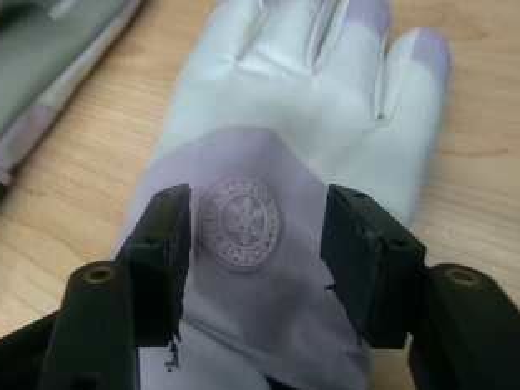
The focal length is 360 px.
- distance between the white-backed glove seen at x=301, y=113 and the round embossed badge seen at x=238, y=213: 40 mm
